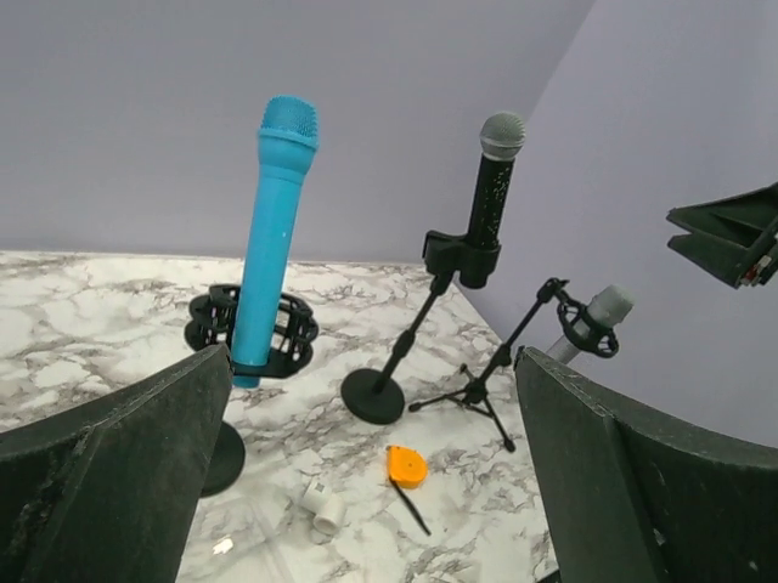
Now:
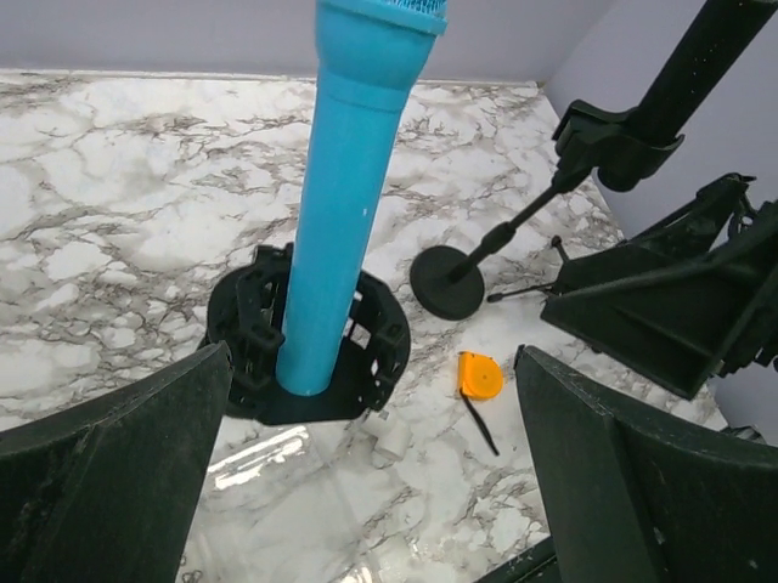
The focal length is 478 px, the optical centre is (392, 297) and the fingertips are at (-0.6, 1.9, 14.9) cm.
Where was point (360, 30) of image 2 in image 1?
[279, 144]
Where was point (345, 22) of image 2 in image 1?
[272, 141]
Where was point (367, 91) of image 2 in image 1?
[283, 172]
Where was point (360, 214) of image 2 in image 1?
[281, 235]
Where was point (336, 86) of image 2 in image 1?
[268, 171]
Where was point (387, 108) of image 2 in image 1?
[294, 181]
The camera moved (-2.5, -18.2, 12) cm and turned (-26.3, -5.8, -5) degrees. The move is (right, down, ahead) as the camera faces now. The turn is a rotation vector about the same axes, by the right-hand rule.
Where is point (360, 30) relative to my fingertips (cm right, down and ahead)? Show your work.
Match in image 1: (279, 144)
Lens distortion: small
With the camera's turn undone = (279, 144) rotated by (26.3, 5.8, 5) degrees = (331, -169)
Parallax in y = -169 - 30 = -199 px
Pixels from centre = -169 - 297 = -466 px
Depth = (focal length × move down - pixels from centre × move ahead) / parallax = (478 × (-18.2) - (-466) × 12) / (-199) = (-8699.6 - (-5592)) / (-199) = -3107.6 / (-199) = 15.6 cm
Right of the camera = (x - centre x) × depth / focal length = (360 - 392) × 15.6 / 478 = -1.0 cm
Down from the camera = (y - centre y) × depth / focal length = (30 - 297) × 15.6 / 478 = -8.7 cm
Offset = (right, down, depth) - fingertips = (-1.0, -8.7, 15.6) - (-0.6, 1.9, 14.9) = (-0.4, -10.6, 0.7) cm
Between the fingers? no
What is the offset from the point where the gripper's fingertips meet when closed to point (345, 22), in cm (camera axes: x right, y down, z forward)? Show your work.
Match in image 1: (272, 141)
Lens distortion: small
With the camera's turn undone = (272, 141) rotated by (26.3, 5.8, 5) degrees = (322, -175)
Parallax in y = -175 - 22 = -197 px
Pixels from centre = -175 - 297 = -472 px
Depth = (focal length × move down - pixels from centre × move ahead) / parallax = (478 × (-18.2) - (-472) × 12) / (-197) = (-8699.6 - (-5664)) / (-197) = -3035.6 / (-197) = 15.4 cm
Right of the camera = (x - centre x) × depth / focal length = (345 - 392) × 15.4 / 478 = -1.5 cm
Down from the camera = (y - centre y) × depth / focal length = (22 - 297) × 15.4 / 478 = -8.9 cm
Offset = (right, down, depth) - fingertips = (-1.5, -8.9, 15.4) - (-0.6, 1.9, 14.9) = (-0.9, -10.8, 0.5) cm
Between the fingers? no
